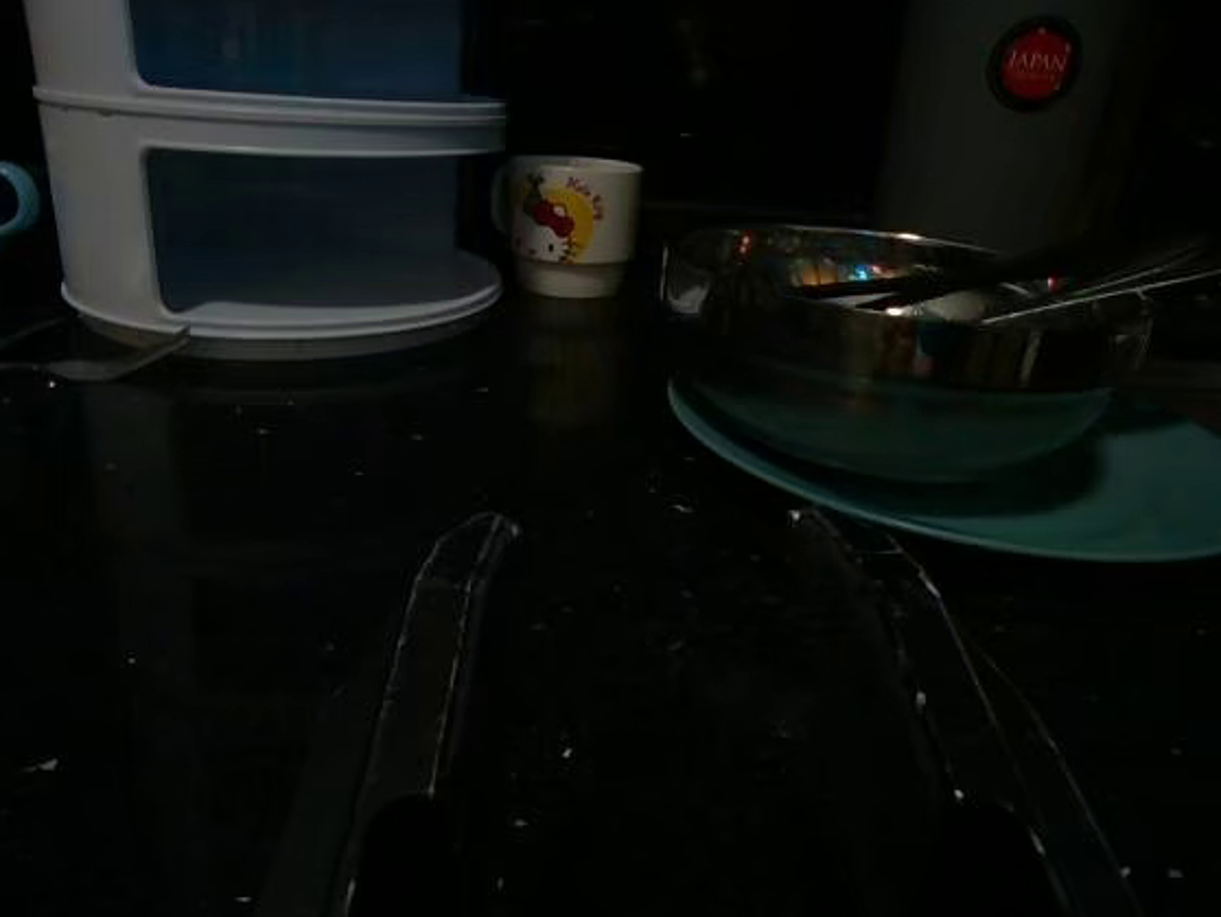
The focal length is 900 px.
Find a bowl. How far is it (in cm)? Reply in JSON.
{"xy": [922, 392], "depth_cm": 27.5}
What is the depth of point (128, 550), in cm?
25.9
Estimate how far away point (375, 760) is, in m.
0.067
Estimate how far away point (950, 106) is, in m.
0.514
